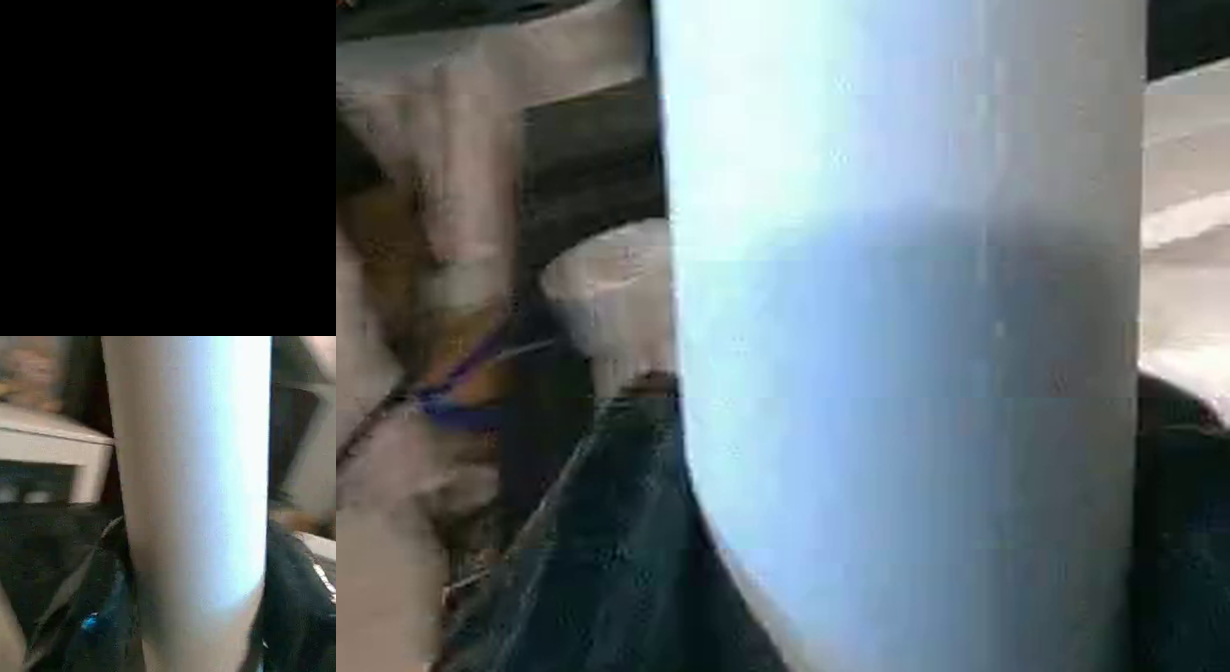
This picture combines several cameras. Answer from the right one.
Who's farther from the camera here, the leg seen at (x=893, y=349) or the point at (x=587, y=95)?
A: the point at (x=587, y=95) B: the leg seen at (x=893, y=349)
Answer: A
Give me the range from the camera to the point at (x=937, y=183).
A: 11.1 cm B: 17.3 cm C: 7.1 cm D: 4.5 cm
Answer: C
Based on this photo, what's the distance between the point at (x=1054, y=91) and the leg seen at (x=893, y=349)?
A: 3.5 cm B: 2.3 cm
Answer: B
distance the point at (x=497, y=431) and the point at (x=1094, y=596)
A: 92.8 cm B: 65.7 cm C: 32.9 cm D: 46.5 cm
Answer: C
Give me the depth of the point at (x=1094, y=596).
A: 8.1 cm B: 14.1 cm
Answer: A
